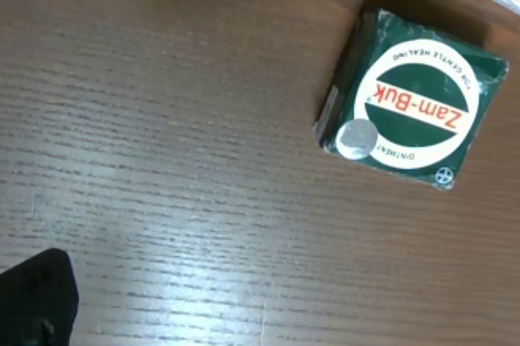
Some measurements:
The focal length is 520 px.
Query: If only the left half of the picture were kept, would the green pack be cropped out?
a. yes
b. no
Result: a
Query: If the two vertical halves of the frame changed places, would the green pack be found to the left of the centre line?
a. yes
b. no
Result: a
